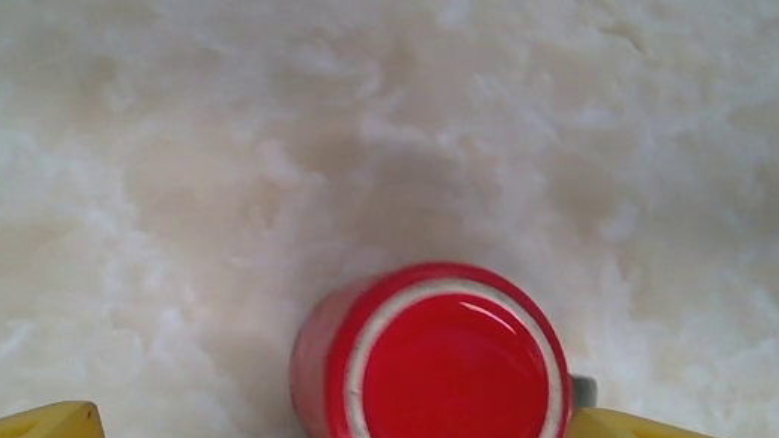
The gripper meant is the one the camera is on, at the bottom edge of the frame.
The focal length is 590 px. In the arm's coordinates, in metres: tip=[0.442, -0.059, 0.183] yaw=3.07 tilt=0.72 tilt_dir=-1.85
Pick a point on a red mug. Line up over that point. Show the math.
Red mug: at (431, 387)
Spot straight below the gripper: (264, 391)
Error right in the picture: about 0.045 m
Error up in the picture: about 0.004 m
Picture right, in the arm's axes = (cos(yaw), sin(yaw)) = (cos(3.07), sin(3.07)) = (-0.997, 0.072)
Picture up, in the arm's axes = (-sin(yaw), cos(yaw)) = (-0.072, -0.997)
Move = error right * picture right + error up * picture up = 0.045 * (-0.997, 0.072) + 0.004 * (-0.072, -0.997) = (-0.045, -0.001) m
New position = tip + move = (0.442, -0.059) + (-0.045, -0.001) = (0.397, -0.060) m
Length of the move = sqrt((-0.045)^2 + (-0.001)^2) = 0.045 m
Lined up already (within 0.02 m)? 0.045 >= 0.02, so no
